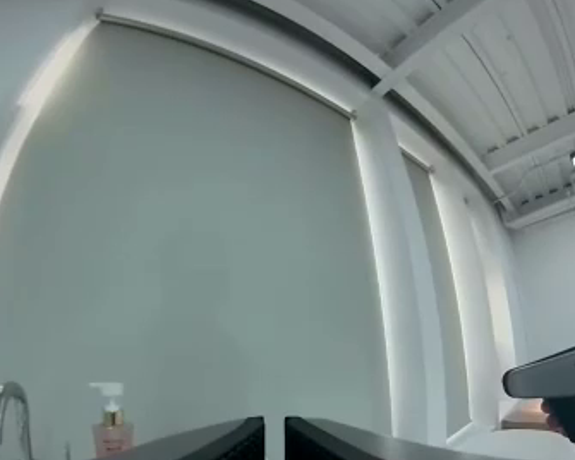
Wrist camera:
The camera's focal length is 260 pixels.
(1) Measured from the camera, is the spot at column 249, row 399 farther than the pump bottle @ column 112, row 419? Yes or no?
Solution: yes
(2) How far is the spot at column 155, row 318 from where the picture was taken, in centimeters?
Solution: 62.6 centimeters
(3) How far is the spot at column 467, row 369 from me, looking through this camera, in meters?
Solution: 1.522 meters
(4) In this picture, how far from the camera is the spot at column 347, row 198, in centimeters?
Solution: 135.1 centimeters
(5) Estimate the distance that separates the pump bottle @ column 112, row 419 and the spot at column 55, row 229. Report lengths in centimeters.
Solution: 54.6 centimeters
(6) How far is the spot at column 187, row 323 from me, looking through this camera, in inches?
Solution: 26.3 inches
